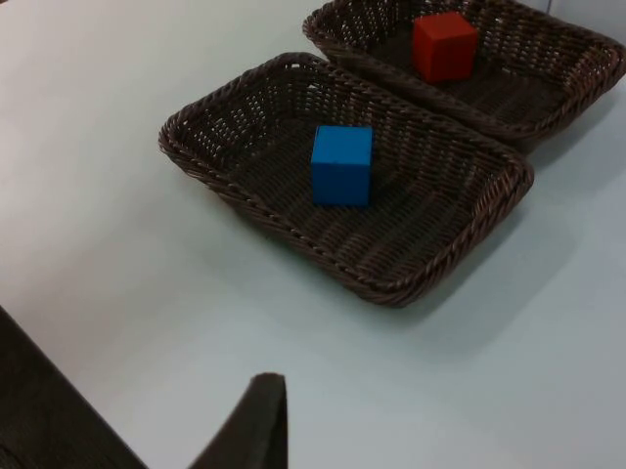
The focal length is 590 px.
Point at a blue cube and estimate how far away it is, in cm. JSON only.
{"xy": [341, 164], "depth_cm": 49.9}
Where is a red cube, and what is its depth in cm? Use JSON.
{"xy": [444, 45], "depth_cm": 60.5}
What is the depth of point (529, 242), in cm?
51.5
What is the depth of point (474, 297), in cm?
48.0
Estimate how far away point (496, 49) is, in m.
0.658
